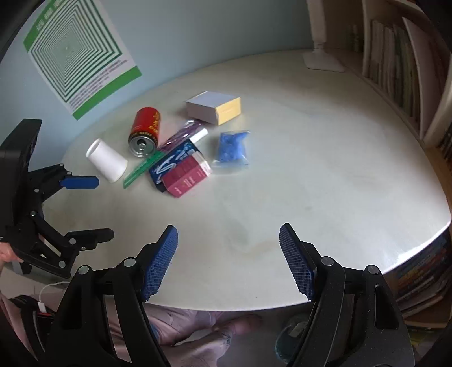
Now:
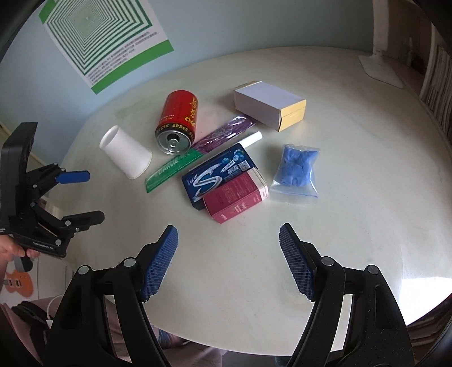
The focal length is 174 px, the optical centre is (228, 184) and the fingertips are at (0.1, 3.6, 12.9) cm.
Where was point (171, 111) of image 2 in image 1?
[138, 123]
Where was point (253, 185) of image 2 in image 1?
[196, 162]
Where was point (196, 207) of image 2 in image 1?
[160, 190]
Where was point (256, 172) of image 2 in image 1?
[197, 154]
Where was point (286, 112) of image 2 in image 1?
[221, 109]
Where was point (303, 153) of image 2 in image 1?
[234, 135]
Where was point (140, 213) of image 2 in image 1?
[120, 206]
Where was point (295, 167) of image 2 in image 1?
[228, 146]
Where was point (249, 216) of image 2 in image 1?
[198, 188]
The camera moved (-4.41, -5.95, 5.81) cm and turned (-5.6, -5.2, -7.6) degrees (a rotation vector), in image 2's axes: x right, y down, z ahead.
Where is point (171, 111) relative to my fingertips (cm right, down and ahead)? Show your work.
Match in image 1: (138, 123)
Lens distortion: too large to triangulate
Depth ≈ 23.7 cm
Right of the camera ≈ -8.7 cm
Down from the camera ≈ -11.0 cm
Offset = (right, down, depth) − fingertips = (-8.7, -11.0, 23.7) − (0.1, 3.6, 12.9) = (-8.8, -14.6, 10.8) cm
Between the fingers? no
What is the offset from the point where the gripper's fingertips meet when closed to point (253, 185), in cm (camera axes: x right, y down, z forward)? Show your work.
Match in image 1: (196, 162)
Lens distortion: small
Without the rotation = (196, 162) rotated by (5.6, 5.2, 7.6) degrees = (216, 142)
Parallax in y = 142 − 185 = -43 px
Pixels from centre = 142 − 184 = -42 px
Depth = (focal length × move down − pixels from centre × move ahead) / parallax = (174 × (-5.95) − (-42) × 5.81) / (-43) = (-1035.3 − (-244.02)) / (-43) = -791.28 / (-43) = 18.4 cm
Right of the camera = (x − centre x) × depth / focal length = (253 − 228) × 18.4 / 174 = 2.6 cm
Down from the camera = (y − centre y) × depth / focal length = (185 − 184) × 18.4 / 174 = 0.1 cm
Offset = (right, down, depth) − fingertips = (2.6, 0.1, 18.4) − (0.1, 3.6, 12.9) = (2.5, -3.5, 5.5) cm
Between the fingers? no
